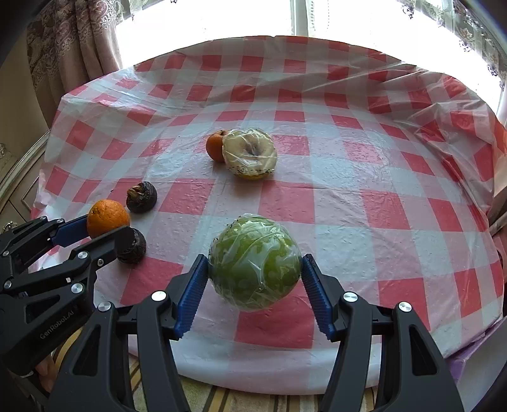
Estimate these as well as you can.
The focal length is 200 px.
Prompt: Rebuilding this photo as paper cutout layers, should the dark dried fruit at (141, 196) be placed in front of the small orange at (108, 215)?
(A) yes
(B) no
Response: B

Prompt: If a robot mixed up left and right and fetched what it thought was the right one of the small orange at (108, 215) and the green fruit at (254, 258) in this image, which would it bring, the small orange at (108, 215) or the green fruit at (254, 258)?
(A) the small orange
(B) the green fruit
Response: A

Prompt: If the green fruit at (254, 258) is handed over to where the small orange at (108, 215) sits, which way does it travel in the image, left or right?
(A) right
(B) left
Response: B

